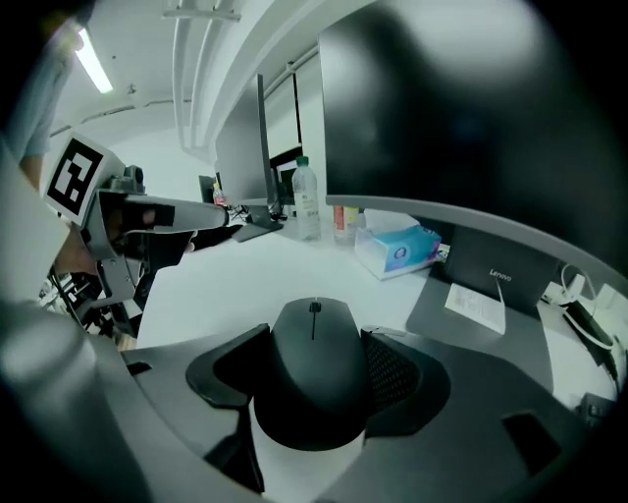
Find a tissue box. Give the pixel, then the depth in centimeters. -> (398, 251), 19.9 centimeters
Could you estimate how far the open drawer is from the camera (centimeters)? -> Not in frame.
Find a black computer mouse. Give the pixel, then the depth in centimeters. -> (315, 384), 6.3 centimeters
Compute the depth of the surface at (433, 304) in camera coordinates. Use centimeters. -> 15.5 centimeters.
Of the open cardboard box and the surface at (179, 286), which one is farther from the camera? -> Not in frame.
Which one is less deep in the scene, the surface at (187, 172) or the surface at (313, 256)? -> The surface at (313, 256).
